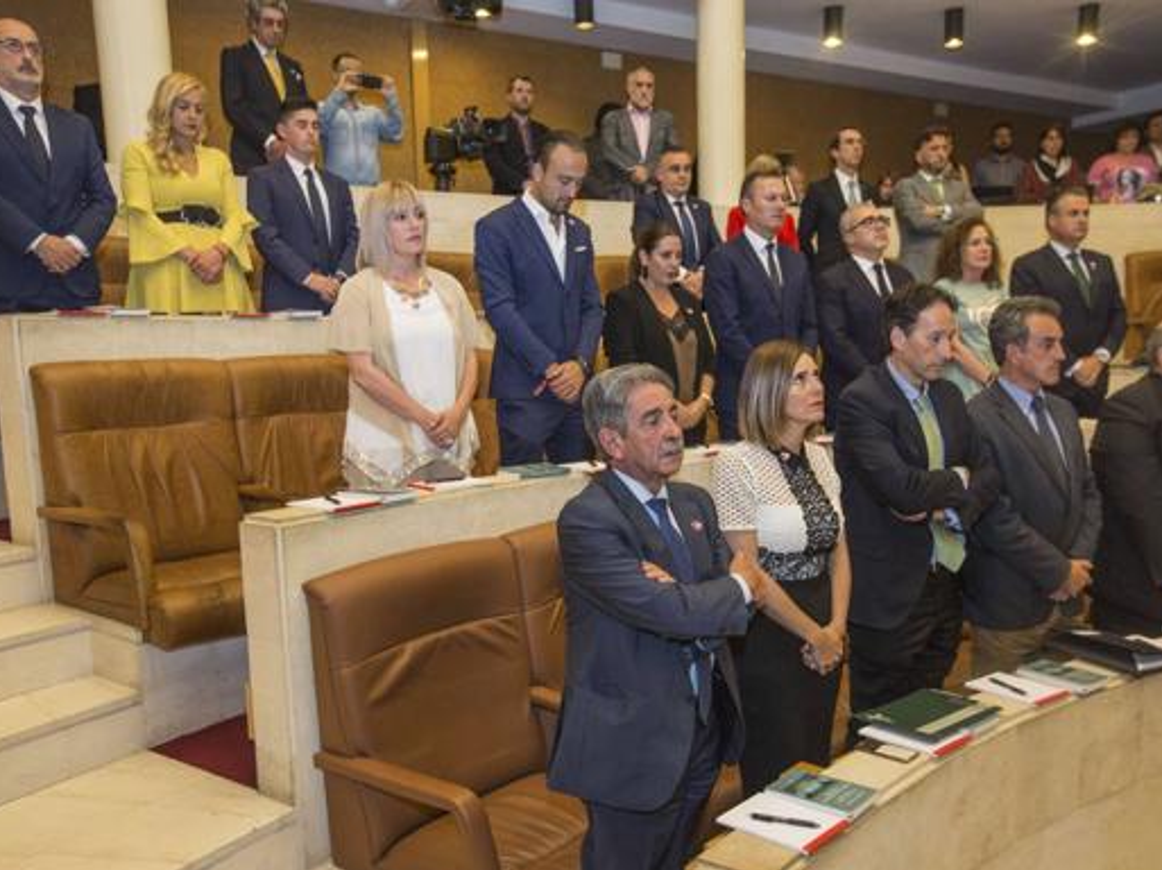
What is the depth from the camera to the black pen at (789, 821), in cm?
176.8
